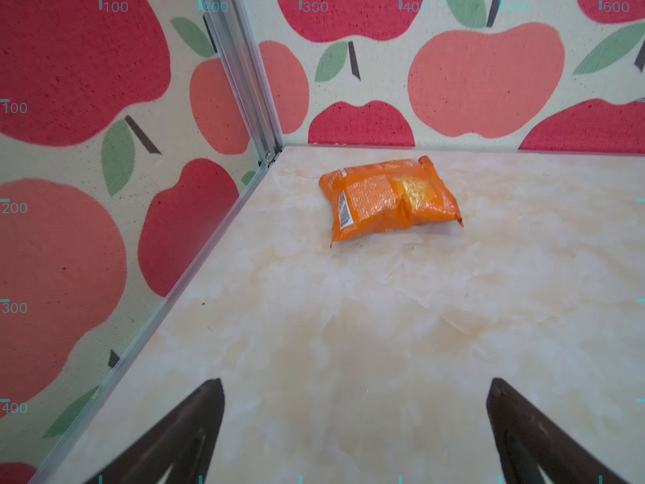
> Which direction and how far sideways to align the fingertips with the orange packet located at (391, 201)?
39 mm to the right
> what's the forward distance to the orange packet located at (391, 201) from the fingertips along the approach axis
183 mm
